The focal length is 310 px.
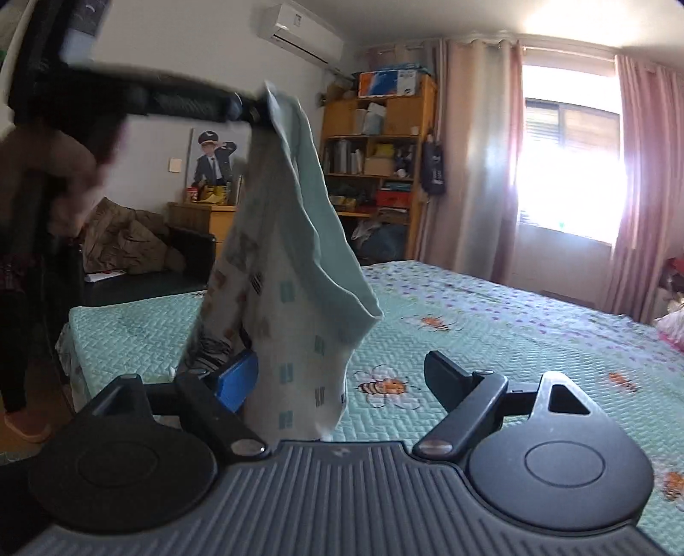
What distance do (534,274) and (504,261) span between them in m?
0.269

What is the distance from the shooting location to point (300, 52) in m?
2.233

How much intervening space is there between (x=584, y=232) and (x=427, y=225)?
131.5cm

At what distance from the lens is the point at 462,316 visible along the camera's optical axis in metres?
0.969

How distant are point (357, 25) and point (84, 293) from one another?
299.4 centimetres

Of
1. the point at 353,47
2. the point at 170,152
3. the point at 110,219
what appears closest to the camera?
the point at 110,219

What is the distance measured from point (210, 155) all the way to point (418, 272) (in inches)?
60.75

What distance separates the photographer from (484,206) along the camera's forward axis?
2254mm

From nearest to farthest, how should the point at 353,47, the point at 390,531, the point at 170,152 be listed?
the point at 390,531 < the point at 170,152 < the point at 353,47

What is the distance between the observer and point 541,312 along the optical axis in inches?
43.80

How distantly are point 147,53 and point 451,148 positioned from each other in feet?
7.618

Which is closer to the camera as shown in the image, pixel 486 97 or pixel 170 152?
pixel 170 152

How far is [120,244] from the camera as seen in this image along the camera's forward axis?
3.900 ft

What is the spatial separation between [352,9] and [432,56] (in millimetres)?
838

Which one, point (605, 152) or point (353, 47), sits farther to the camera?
point (353, 47)

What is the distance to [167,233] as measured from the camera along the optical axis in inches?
59.93

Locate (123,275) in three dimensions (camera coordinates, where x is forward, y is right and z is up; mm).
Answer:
(1208, -995, 11)

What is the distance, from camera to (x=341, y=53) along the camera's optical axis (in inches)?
97.31

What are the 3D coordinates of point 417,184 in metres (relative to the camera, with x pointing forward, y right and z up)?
(2.308, 0.558, 0.705)

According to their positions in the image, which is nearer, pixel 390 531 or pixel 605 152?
pixel 390 531

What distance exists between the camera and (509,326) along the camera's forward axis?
0.914 m

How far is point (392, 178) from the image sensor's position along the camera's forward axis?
238.6 centimetres

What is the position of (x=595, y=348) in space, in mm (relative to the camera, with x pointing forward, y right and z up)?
(763, 799, -223)
